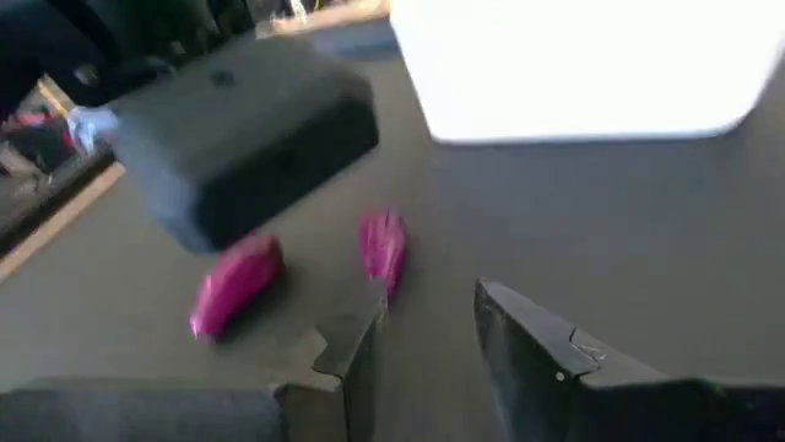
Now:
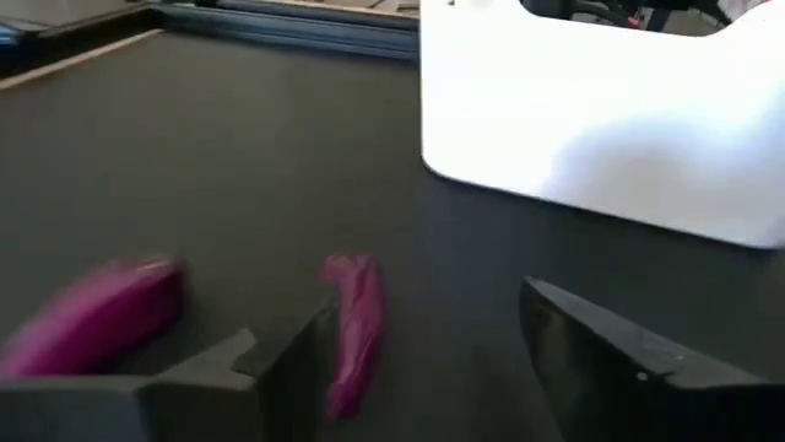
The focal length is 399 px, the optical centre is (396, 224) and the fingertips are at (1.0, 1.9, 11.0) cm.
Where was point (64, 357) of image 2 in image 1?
[220, 307]
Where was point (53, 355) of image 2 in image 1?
[213, 306]
